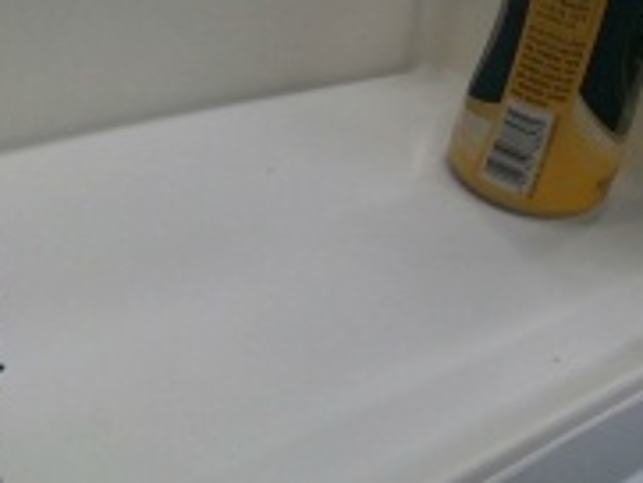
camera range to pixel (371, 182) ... 29 cm
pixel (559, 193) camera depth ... 27 cm
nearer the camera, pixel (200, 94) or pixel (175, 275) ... pixel (175, 275)
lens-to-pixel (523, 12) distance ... 25 cm
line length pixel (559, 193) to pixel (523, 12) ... 6 cm
